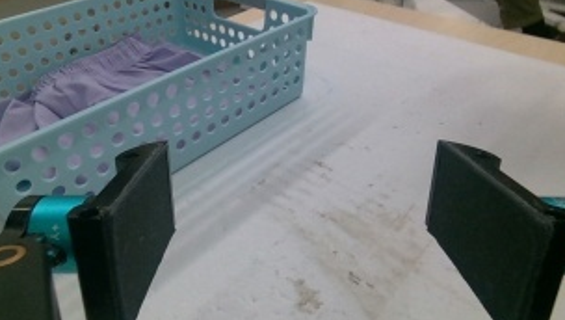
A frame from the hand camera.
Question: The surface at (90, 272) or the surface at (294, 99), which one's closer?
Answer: surface at (90, 272)

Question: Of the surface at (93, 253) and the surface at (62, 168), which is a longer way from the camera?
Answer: surface at (62, 168)

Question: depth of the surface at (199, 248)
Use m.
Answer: 0.255

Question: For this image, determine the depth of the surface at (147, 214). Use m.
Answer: 0.086

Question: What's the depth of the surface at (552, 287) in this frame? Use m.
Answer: 0.073

